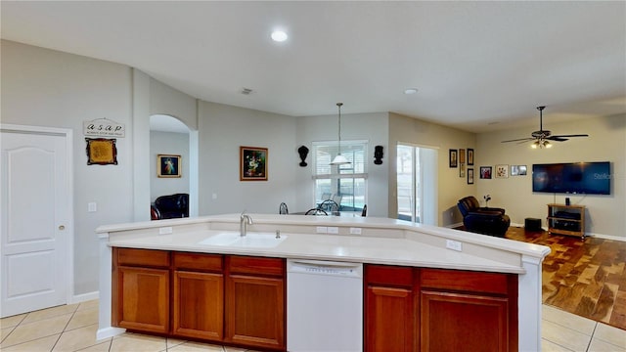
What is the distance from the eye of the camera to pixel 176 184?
750 cm

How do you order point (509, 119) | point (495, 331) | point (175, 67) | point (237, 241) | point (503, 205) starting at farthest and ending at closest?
point (503, 205)
point (509, 119)
point (175, 67)
point (237, 241)
point (495, 331)

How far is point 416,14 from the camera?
216 centimetres

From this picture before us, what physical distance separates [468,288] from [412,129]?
15.7 feet

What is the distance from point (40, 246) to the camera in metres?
2.90

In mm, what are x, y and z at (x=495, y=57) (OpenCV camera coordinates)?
(1956, -1274, 2926)

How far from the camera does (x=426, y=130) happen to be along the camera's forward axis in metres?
6.49

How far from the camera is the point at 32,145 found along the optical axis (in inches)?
112

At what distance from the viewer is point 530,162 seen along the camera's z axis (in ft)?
23.7

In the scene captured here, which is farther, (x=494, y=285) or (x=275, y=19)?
(x=275, y=19)

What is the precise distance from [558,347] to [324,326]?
80.3 inches

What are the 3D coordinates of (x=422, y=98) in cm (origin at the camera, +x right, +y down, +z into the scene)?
(180, -128, 450)

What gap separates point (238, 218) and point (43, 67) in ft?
8.50

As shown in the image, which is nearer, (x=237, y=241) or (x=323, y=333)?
(x=323, y=333)

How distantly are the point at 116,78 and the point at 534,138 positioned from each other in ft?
22.6

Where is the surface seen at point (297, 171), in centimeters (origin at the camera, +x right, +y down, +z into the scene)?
(-33, -10, 589)

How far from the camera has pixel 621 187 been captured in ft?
19.2

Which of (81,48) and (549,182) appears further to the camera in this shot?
(549,182)

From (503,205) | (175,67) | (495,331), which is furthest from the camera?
(503,205)

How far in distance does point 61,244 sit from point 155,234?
1.28 meters

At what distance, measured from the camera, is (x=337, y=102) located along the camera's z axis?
4.75 metres

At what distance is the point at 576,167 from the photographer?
6.34 m

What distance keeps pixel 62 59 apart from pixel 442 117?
6393 mm
